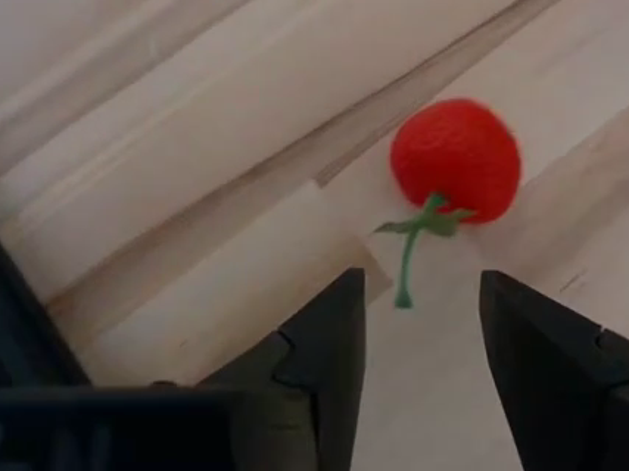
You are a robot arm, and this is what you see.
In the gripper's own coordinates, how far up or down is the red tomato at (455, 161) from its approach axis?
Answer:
23 mm up.
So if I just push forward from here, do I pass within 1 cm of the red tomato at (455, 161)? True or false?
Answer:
False.
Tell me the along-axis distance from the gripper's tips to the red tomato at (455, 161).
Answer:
Approximately 37 mm.
